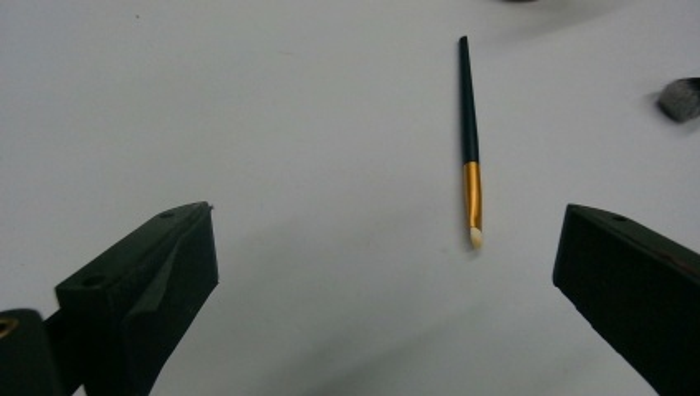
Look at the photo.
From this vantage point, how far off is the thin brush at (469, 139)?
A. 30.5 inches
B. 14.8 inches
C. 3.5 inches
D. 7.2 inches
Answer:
D.
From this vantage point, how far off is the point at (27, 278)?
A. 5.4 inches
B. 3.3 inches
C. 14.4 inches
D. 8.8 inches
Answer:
A.
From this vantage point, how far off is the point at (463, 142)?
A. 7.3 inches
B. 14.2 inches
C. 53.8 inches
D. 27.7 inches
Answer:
A.
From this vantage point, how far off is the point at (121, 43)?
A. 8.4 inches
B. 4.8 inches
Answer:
A.
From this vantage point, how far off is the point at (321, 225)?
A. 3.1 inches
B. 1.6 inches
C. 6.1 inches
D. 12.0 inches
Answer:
C.
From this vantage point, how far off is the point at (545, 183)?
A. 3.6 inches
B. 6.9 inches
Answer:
B.
